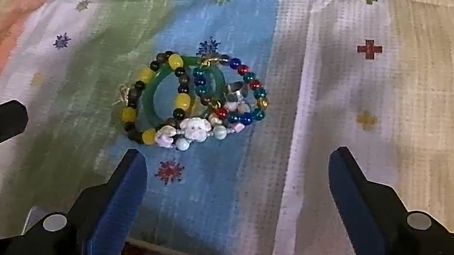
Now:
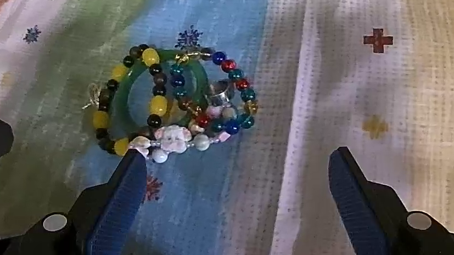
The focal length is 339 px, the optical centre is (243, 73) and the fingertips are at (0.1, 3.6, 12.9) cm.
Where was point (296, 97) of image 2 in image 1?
[300, 95]
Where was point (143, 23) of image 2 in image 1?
[167, 33]
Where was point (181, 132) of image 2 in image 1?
[203, 123]
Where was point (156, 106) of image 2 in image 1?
[180, 101]
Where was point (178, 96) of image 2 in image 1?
[200, 94]
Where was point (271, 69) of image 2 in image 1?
[279, 73]
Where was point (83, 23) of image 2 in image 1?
[111, 32]
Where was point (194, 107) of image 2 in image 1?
[214, 103]
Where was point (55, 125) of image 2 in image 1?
[85, 119]
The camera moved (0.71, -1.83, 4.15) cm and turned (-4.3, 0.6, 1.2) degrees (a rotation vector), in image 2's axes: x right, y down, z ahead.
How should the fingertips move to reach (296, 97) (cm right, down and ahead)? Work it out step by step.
Match in image 1: (300, 95)
Lens distortion: small
Corrected for the turn = (300, 95) rotated by (4.3, -0.6, -1.2) degrees = (296, 68)
Shift in y = 68 - 97 = -29 px
Pixels from centre = 68 - 73 = -5 px
Depth = (focal length × move down - pixels from centre × move ahead) / shift = (339 × (-1.83) - (-5) × 4.15) / (-29) = (-620.37 - (-20.75)) / (-29) = -599.62 / (-29) = 20.7 cm
Right of the camera = (x - centre x) × depth / focal length = (296 - 243) × 20.7 / 339 = 3.2 cm
Down from the camera = (y - centre y) × depth / focal length = (97 - 73) × 20.7 / 339 = 1.5 cm
Offset = (right, down, depth) - fingertips = (3.2, 1.5, 20.7) - (0.1, 3.6, 12.9) = (3.1, -2.1, 7.8) cm
If I closed now, would that point be between the fingertips? no
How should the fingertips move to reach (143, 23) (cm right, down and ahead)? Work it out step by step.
Match in image 1: (167, 33)
Lens distortion: too large to triangulate
Estimated depth ≈ 28.1 cm
Right of the camera ≈ -8.7 cm
Down from the camera ≈ -4.3 cm
Offset = (right, down, depth) - fingertips = (-8.7, -4.3, 28.1) - (0.1, 3.6, 12.9) = (-8.8, -7.9, 15.2) cm
If I closed now, would that point be between the fingertips? no
